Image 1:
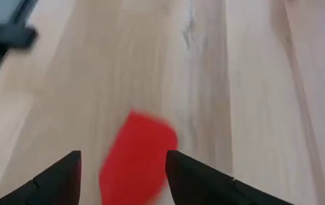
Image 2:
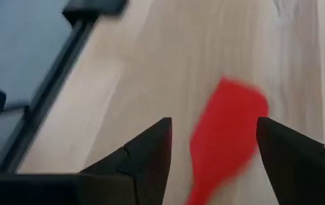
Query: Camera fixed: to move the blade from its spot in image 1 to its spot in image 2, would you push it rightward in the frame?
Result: Yes.
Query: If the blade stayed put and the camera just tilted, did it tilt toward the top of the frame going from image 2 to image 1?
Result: Yes.
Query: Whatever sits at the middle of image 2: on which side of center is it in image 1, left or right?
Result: Left.
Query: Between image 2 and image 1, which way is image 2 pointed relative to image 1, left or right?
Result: Left.
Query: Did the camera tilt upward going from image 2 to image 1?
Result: Yes.
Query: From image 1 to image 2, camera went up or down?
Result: Down.
